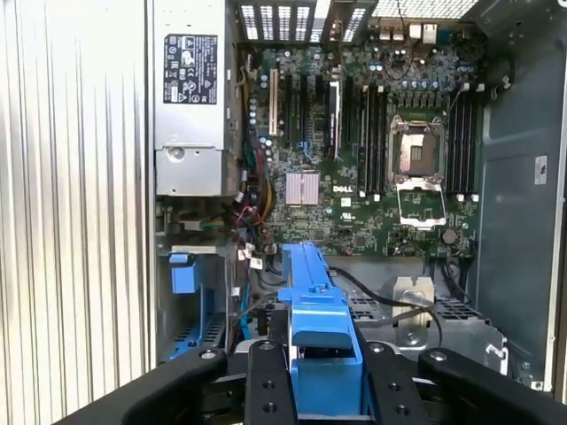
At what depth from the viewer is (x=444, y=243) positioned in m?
0.500

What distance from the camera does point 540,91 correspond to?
37.6cm

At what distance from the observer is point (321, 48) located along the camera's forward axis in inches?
18.86

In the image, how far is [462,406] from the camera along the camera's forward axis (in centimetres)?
10.2

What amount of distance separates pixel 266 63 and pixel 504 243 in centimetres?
38.9

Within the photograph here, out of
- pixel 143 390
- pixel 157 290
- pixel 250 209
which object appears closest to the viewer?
pixel 143 390

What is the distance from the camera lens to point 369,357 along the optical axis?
0.358 feet

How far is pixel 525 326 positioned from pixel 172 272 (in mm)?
395

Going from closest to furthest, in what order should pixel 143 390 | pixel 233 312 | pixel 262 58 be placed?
pixel 143 390 → pixel 233 312 → pixel 262 58

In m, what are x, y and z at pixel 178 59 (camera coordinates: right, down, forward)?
(-0.100, -0.150, 0.332)

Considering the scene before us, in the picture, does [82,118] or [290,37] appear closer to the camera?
[290,37]

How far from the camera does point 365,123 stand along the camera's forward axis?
1.575 ft

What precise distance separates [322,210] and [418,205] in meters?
0.137

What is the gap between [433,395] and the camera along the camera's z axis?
107mm

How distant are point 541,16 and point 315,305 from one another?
423 mm

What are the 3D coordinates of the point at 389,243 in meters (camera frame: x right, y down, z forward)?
(0.151, 0.036, 0.499)

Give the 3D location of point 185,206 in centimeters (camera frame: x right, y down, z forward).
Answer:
(-11.1, -1.2, 39.9)

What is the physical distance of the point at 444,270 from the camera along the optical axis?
0.516 m

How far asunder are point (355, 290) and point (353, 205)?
0.124m

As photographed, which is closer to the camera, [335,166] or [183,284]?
[183,284]

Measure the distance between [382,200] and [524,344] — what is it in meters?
0.237

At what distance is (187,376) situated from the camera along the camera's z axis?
97 mm

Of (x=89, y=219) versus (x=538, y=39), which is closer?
(x=538, y=39)
